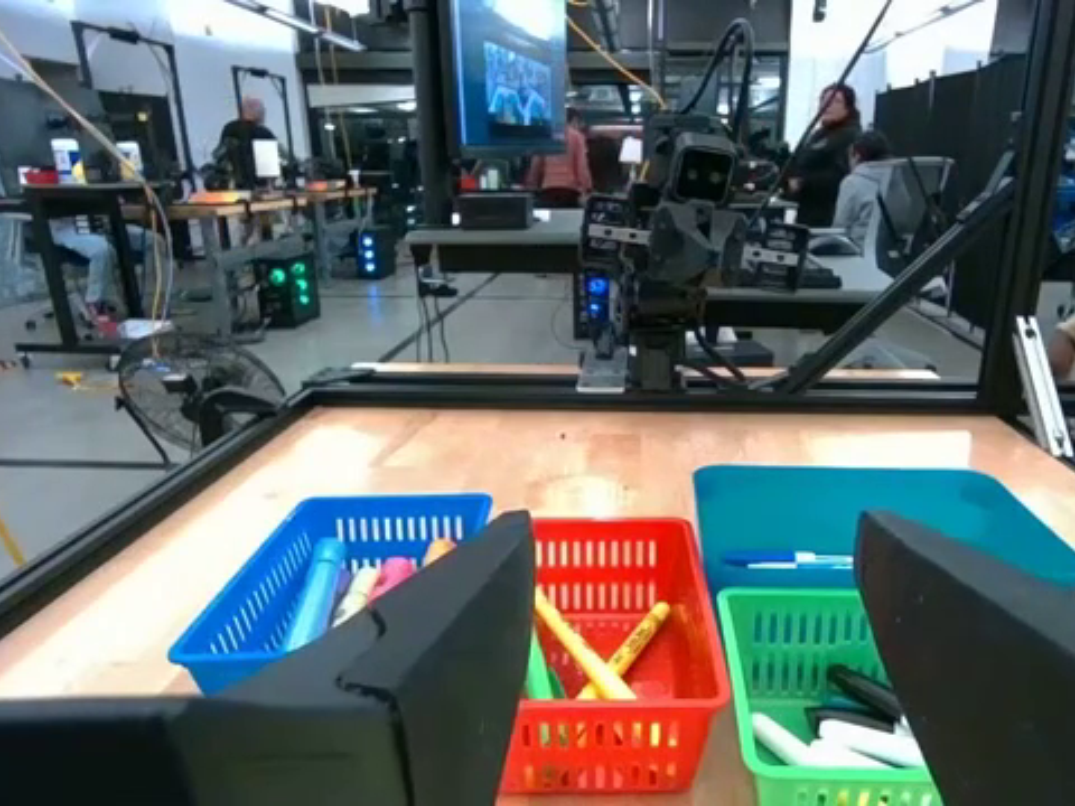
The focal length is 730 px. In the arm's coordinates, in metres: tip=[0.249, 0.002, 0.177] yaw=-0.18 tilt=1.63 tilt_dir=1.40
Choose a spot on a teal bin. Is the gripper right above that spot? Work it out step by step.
Teal bin: pixel (769, 507)
Going straight down, the gripper lands: below the picture
Error right in the picture: about 0.079 m
Error up in the picture: about 0.323 m
Picture right, in the arm's axes = (cos(yaw), sin(yaw)) = (cos(-0.18), sin(-0.18)) = (0.984, -0.179)
Picture up, in the arm's axes = (-sin(yaw), cos(yaw)) = (0.179, 0.984)
Move = error right * picture right + error up * picture up = 0.079 * (0.984, -0.179) + 0.323 * (0.179, 0.984) = (0.136, 0.304) m
Target = tip + move = (0.249, 0.002) + (0.136, 0.304) = (0.385, 0.306) m
Length of the move = sqrt(0.136^2 + 0.304^2) = 0.333 m
Lined up (within 0.02 m)? 0.333 >= 0.02, so no
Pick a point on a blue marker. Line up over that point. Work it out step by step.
Blue marker: pixel (820, 560)
Going straight down, the gripper lands: below the picture
Error right in the picture: about 0.111 m
Error up in the picture: about 0.312 m
Picture right, in the arm's axes = (cos(yaw), sin(yaw)) = (cos(-0.18), sin(-0.18)) = (0.984, -0.179)
Picture up, in the arm's axes = (-sin(yaw), cos(yaw)) = (0.179, 0.984)
Move = error right * picture right + error up * picture up = 0.111 * (0.984, -0.179) + 0.312 * (0.179, 0.984) = (0.165, 0.287) m
Target = tip + move = (0.249, 0.002) + (0.165, 0.287) = (0.414, 0.289) m
Length of the move = sqrt(0.165^2 + 0.287^2) = 0.331 m
Lined up before the move (within 0.02 m)? 0.331 >= 0.02, so no
